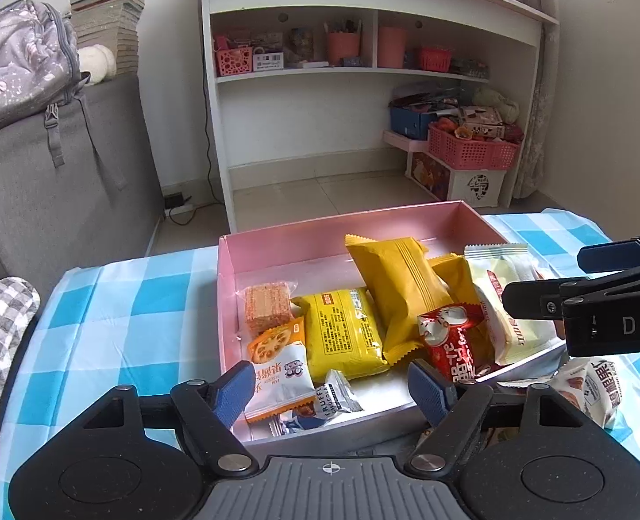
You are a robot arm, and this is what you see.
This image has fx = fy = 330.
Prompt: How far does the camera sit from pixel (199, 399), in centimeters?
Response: 8.4 cm

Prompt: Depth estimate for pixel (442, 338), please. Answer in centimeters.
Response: 19.5 cm

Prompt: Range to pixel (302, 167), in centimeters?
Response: 123.3 cm

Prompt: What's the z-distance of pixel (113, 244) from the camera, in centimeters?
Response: 59.3 cm

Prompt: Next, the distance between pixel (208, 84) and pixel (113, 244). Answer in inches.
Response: 15.6 in

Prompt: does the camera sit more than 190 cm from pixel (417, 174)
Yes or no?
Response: No

